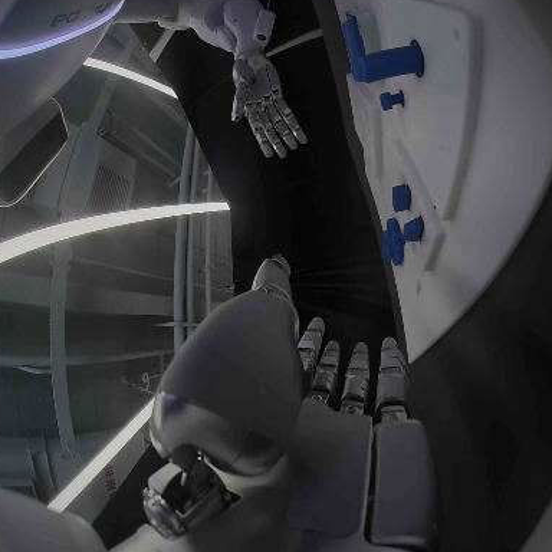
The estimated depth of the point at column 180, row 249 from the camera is 2.20 m.
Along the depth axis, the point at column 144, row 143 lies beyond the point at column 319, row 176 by 0.72 m.
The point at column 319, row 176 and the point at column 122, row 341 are 2.46 m apart.
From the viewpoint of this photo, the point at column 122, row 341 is 1.75 m away.
